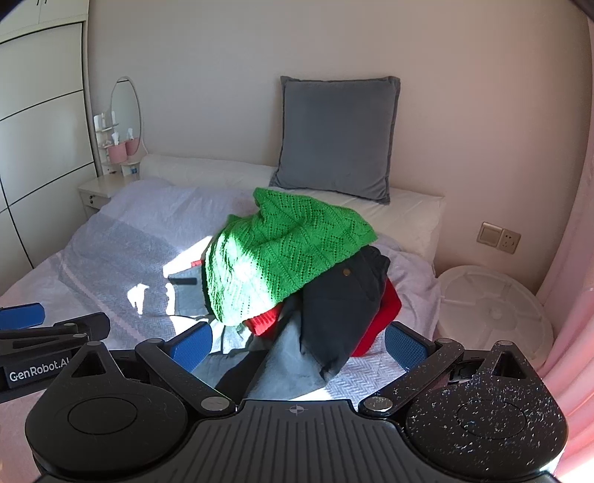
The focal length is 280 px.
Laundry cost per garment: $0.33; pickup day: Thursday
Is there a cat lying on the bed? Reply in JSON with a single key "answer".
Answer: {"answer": "no"}
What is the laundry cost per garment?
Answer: $0.33 per garment
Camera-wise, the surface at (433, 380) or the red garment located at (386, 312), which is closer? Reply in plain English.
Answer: The surface at (433, 380) is the nearer one.
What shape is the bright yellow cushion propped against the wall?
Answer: The cushion against the wall is square, but it is grey rather than yellow.
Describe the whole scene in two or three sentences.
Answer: A black gripper with blue pads faces a bed in a sunlit bedroom, where a pile of clothes is topped by a green knitted piece. A grey cushion leans against the pale wall behind the bed. A small white table with a mirror stands on the left, and a round white lidded object and a pink curtain are on the right.
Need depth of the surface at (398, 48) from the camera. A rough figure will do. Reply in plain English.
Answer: Depth: 687 mm.
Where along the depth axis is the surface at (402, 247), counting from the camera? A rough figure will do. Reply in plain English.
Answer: Its depth is about 845 mm.
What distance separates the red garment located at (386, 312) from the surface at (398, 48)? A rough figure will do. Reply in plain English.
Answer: Around 842 mm, point to point.
